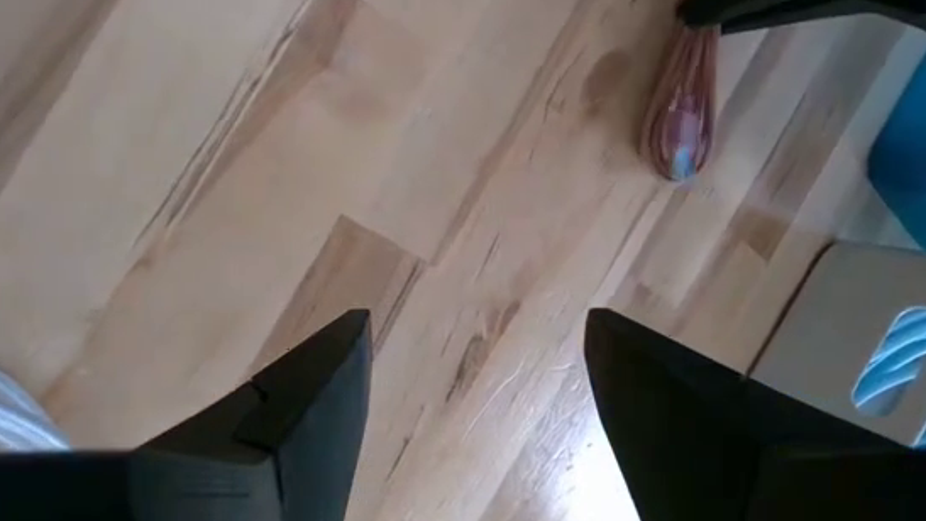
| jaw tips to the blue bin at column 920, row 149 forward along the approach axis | 19.0 cm |
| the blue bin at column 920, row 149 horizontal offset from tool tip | Right 24.5 cm |
